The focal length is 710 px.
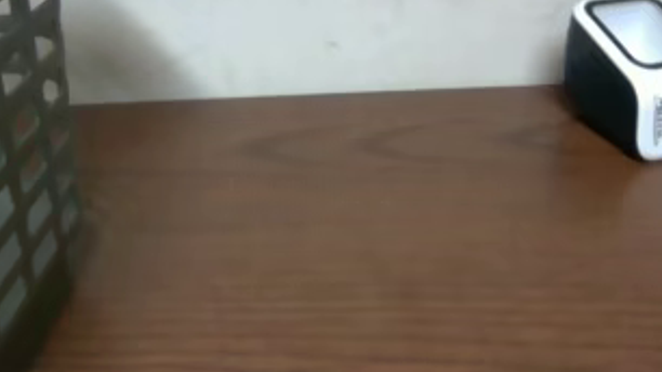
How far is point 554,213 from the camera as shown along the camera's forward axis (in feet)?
1.467

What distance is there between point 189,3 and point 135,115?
0.105 meters

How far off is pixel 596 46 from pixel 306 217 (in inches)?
9.85

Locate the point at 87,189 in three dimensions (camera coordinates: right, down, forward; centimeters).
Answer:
(-17.0, 0.2, 49.8)

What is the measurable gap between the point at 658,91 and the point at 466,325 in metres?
0.239

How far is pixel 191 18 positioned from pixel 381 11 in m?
0.162

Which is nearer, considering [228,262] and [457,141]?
[228,262]

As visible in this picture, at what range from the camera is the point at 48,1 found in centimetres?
33.0

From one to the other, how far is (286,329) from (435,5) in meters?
0.348

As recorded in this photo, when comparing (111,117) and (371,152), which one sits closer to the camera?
(371,152)

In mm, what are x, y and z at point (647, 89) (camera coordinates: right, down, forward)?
(218, -66, 477)

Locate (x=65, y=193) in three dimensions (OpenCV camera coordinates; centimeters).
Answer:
(-13.5, 0.4, 36.3)

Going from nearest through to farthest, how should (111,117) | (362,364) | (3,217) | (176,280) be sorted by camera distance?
1. (3,217)
2. (362,364)
3. (176,280)
4. (111,117)

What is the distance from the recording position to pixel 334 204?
46.7 cm

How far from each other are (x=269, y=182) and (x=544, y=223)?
7.37 inches

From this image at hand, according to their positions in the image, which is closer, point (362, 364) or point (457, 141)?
point (362, 364)

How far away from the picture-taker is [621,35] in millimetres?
511

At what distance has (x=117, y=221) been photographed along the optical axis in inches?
18.07

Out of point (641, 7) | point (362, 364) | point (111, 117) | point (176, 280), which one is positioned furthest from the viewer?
point (111, 117)

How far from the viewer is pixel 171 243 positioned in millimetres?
434

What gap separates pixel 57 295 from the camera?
0.374 metres

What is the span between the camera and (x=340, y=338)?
35.5 centimetres

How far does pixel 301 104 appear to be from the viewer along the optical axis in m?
0.608
